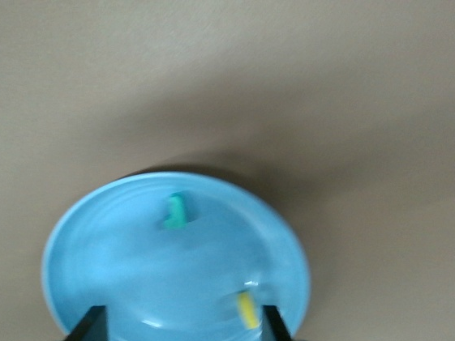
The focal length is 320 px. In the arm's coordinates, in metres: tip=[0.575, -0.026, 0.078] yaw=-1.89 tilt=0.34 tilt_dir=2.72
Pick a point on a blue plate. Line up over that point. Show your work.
Blue plate: at (163, 247)
Spot straight below the gripper: (194, 236)
Gap right in the picture: about -0.024 m
Gap up in the picture: about -0.010 m
Picture right, in the arm's axes = (cos(yaw), sin(yaw)) = (cos(-1.89), sin(-1.89)) = (-0.314, -0.949)
Picture up, in the arm's axes = (-sin(yaw), cos(yaw)) = (0.949, -0.314)
Move = gap right * picture right + gap up * picture up = -0.024 * (-0.314, -0.949) + (-0.010) * (0.949, -0.314) = (-0.002, 0.026) m
Goal = tip + move = (0.575, -0.026) + (-0.002, 0.026) = (0.573, 0.000) m
Length of the move = sqrt((-0.002)^2 + 0.026^2) = 0.026 m
Already lined up (within 0.02 m)? 0.026 >= 0.02, so no
